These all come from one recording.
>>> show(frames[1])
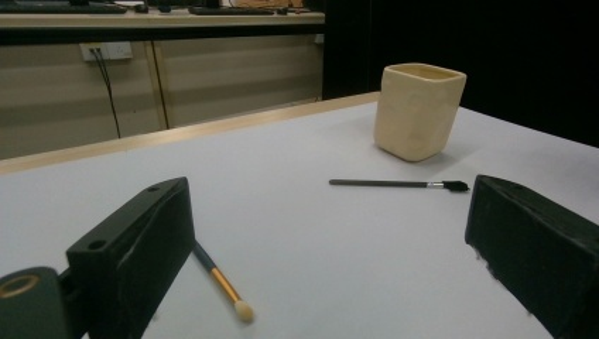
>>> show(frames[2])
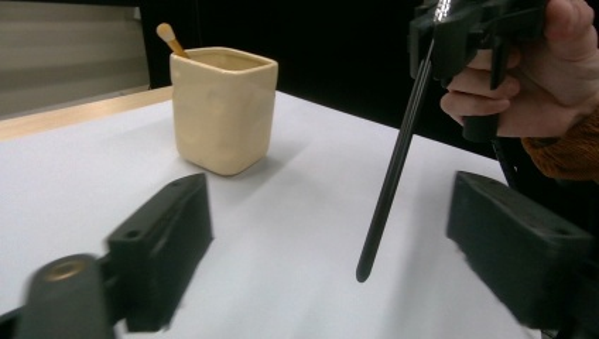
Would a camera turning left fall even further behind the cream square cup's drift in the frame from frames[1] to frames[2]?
no
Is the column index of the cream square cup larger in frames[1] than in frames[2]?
yes
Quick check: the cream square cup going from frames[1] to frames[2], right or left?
left
